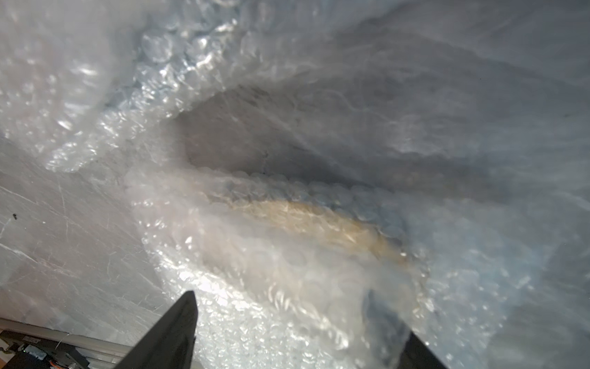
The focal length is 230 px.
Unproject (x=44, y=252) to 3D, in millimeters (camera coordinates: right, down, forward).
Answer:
(-264, 66, 233)

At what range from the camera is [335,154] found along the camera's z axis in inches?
4.61

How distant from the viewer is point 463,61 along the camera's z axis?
0.292 feet

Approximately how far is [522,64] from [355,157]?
0.066 meters

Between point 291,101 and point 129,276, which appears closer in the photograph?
point 291,101

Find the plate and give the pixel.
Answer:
(317, 221)

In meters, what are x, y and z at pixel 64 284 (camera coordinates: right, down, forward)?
(-0.269, 0.108, 0.262)

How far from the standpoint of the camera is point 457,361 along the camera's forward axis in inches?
7.14

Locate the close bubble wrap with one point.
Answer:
(278, 273)

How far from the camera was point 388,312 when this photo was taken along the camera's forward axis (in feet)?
0.287

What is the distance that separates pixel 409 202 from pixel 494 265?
5.8 centimetres

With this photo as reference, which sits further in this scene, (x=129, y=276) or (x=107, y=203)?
(x=129, y=276)

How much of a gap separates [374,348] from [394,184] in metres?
0.067

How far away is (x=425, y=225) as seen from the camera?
128 millimetres

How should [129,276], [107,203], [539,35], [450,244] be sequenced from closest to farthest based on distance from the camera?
[539,35] < [450,244] < [107,203] < [129,276]

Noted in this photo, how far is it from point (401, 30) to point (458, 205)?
0.081 metres

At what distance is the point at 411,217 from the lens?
12.8 centimetres

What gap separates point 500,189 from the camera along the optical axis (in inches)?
4.40

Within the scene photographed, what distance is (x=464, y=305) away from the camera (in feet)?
0.501
